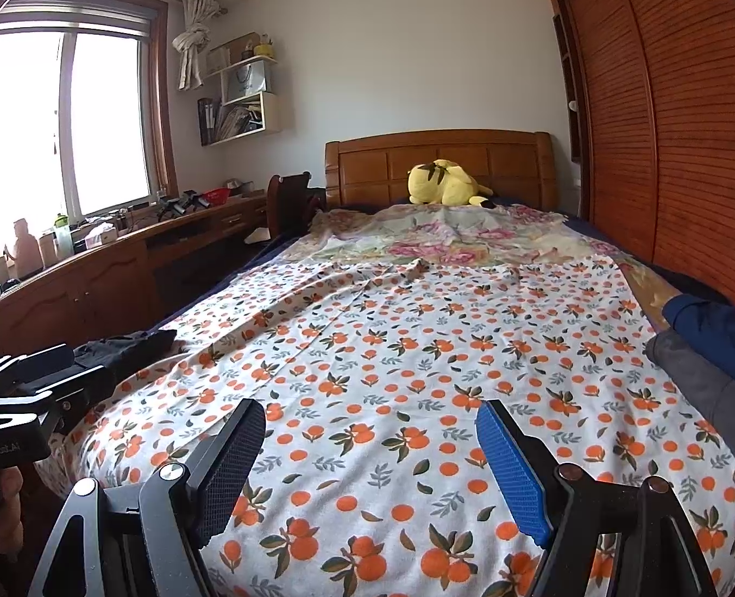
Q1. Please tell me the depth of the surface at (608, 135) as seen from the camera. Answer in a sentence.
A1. The surface at (608, 135) is at a depth of 0.89 metres.

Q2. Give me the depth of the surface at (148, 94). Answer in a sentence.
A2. The distance from the camera to the surface at (148, 94) comes out to 1.63 metres.

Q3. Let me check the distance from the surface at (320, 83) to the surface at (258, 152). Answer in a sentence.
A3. From the surface at (320, 83) to the surface at (258, 152) it is 0.70 metres.

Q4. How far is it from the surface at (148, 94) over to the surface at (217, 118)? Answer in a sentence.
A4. Between the surface at (148, 94) and the surface at (217, 118), the distance is 0.60 metres.

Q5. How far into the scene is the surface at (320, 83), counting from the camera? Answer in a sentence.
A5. From where the picture was taken, the surface at (320, 83) is about 2.02 metres away.

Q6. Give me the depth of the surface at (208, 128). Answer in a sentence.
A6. Measured from the camera, the surface at (208, 128) is 2.08 metres away.

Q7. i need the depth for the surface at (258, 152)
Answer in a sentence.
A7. From where the picture was taken, the surface at (258, 152) is about 2.31 metres away.

